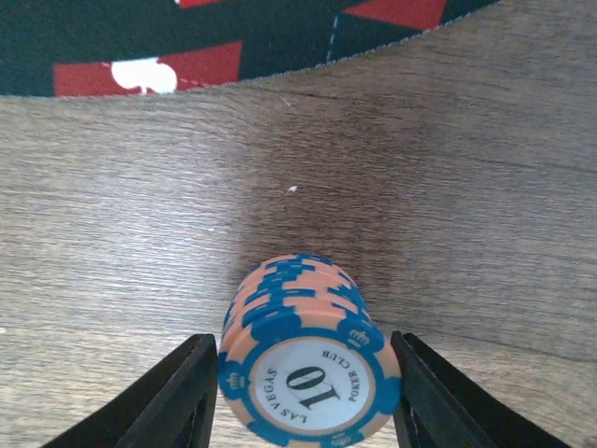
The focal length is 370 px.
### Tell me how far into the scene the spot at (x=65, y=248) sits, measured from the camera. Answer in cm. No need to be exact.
It's 11 cm away.

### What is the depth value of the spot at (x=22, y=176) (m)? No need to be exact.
The spot at (x=22, y=176) sits about 0.10 m away.

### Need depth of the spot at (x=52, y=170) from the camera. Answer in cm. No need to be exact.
Somewhere near 10 cm.

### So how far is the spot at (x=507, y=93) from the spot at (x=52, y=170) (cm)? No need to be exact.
Just about 12 cm.

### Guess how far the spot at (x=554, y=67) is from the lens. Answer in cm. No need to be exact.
8 cm, roughly.

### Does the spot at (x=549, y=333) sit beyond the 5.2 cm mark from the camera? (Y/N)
Y

